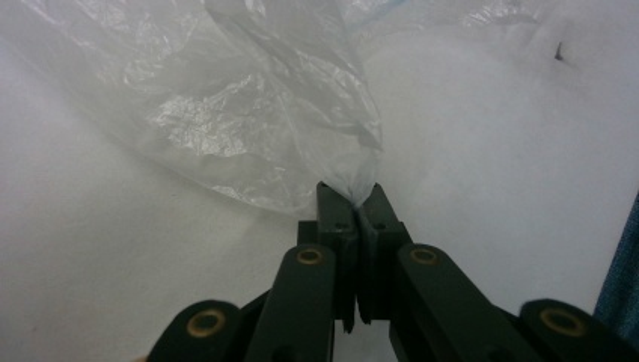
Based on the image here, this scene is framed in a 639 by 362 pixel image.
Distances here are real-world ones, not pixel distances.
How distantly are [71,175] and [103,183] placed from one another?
1.2cm

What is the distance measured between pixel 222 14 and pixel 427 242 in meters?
0.110

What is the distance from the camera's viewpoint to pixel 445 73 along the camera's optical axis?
0.436ft

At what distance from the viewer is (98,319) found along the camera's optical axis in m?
0.102

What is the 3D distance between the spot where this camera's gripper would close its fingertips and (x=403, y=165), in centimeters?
2.6

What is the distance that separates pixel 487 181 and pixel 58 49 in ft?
0.526

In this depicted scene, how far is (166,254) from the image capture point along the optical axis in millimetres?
108

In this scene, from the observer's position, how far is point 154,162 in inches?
4.16

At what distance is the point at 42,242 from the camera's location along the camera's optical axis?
0.109 meters

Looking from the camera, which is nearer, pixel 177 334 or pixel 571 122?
pixel 177 334

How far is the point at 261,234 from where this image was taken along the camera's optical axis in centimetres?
10.5

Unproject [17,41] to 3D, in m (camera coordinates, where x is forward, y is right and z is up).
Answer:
(0.116, -0.107, 0.050)

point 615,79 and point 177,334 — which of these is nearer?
point 177,334

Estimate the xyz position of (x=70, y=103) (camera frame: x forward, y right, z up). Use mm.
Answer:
(113, -87, 27)

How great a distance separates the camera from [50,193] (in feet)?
0.374

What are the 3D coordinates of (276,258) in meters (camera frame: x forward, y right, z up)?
(0.106, -0.014, -0.025)

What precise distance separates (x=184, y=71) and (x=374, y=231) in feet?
0.286

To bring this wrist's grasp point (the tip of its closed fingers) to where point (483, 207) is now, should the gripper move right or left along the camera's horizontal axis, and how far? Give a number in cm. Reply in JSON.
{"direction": "right", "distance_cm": 4.9}

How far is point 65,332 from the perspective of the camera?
100 millimetres

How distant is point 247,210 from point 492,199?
0.280ft

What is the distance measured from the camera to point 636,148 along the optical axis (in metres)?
0.124

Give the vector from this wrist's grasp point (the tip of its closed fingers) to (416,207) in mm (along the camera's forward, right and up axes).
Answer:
(1, 25, -2)

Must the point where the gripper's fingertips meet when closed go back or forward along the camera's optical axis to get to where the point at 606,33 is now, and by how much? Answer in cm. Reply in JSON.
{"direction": "forward", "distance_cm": 2.7}

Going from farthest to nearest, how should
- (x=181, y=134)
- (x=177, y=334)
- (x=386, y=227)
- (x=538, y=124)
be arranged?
(x=538, y=124) > (x=181, y=134) > (x=386, y=227) > (x=177, y=334)

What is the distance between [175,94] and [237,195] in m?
0.044

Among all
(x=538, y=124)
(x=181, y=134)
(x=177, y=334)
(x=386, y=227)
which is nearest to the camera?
(x=177, y=334)

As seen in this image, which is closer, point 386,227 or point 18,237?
point 386,227
